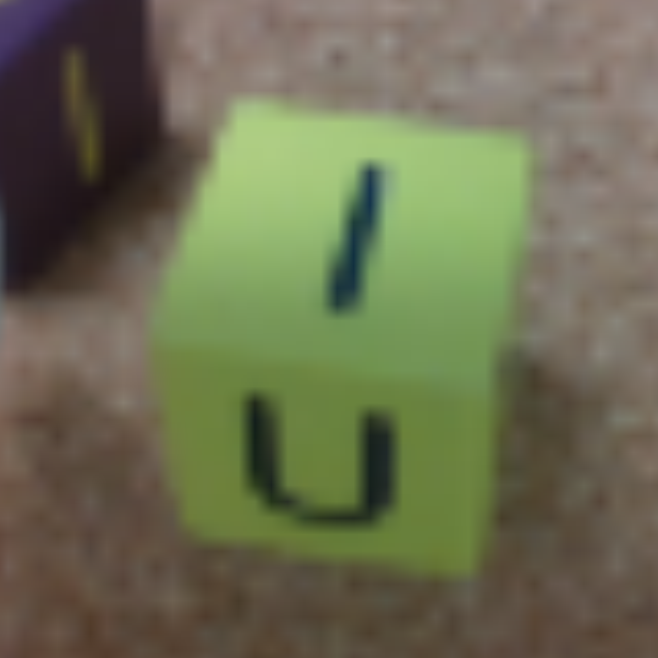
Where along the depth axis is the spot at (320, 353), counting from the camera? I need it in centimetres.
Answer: 16.6cm.
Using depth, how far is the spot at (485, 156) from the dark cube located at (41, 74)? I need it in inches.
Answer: 2.4in.
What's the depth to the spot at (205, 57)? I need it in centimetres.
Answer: 26.2cm.
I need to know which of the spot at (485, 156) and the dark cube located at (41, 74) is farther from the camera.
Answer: The dark cube located at (41, 74).
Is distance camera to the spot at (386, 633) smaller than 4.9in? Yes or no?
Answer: No.
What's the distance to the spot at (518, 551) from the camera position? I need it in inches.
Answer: 8.0in.
